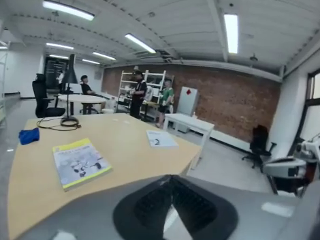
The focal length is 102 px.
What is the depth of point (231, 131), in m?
3.069
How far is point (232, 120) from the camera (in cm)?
302.8
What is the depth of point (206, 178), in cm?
147.1
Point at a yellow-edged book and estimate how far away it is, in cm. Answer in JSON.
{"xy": [82, 162], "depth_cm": 31.2}
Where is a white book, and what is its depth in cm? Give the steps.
Pixel: (161, 138)
Endpoints: (148, 139), (174, 139)
Size in pixels = 174 - 148 = 26 px
Actual size ~ 19.5 cm
Distance from the camera = focal length * actual size / size in pixels = 102 * 19.5 / 26 = 76.5 cm
